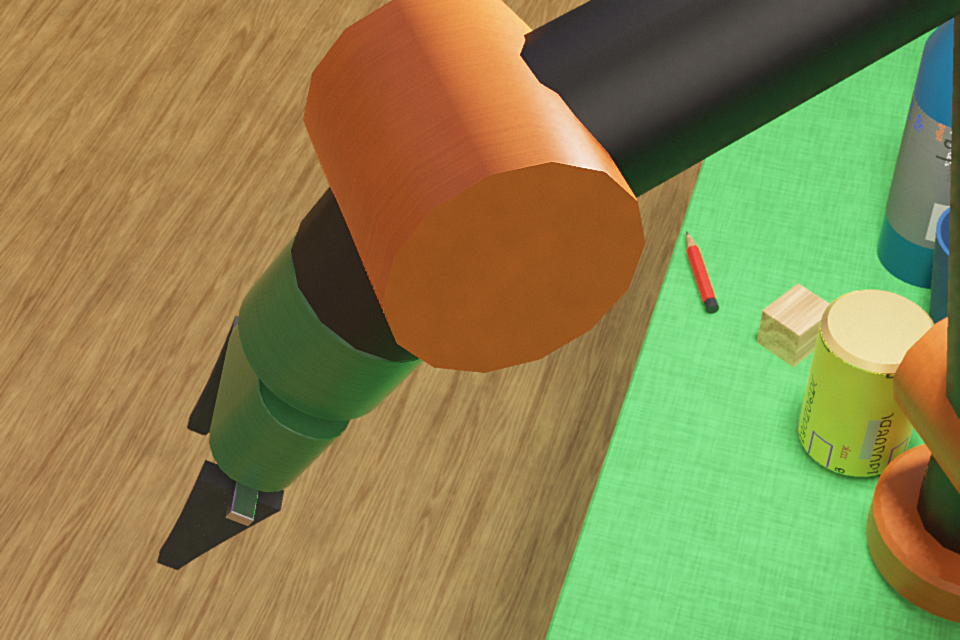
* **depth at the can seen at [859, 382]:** 1059 mm
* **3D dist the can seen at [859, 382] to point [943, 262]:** 149 mm
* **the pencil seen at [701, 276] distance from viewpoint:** 1246 mm
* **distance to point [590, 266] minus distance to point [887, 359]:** -452 mm
